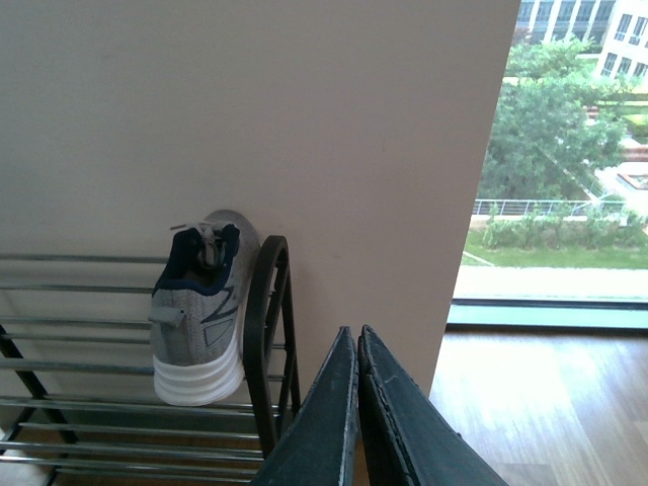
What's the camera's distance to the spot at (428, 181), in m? That's 0.495 m.
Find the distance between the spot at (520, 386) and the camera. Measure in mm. 1041 mm, roughly.
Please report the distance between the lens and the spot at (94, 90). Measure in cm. Somewhere near 45.0 cm.
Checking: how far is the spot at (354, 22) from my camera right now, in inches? Around 16.0 in.
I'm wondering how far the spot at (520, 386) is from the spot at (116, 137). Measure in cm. Estimated: 106.6 cm.
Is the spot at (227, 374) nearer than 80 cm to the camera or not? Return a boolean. true
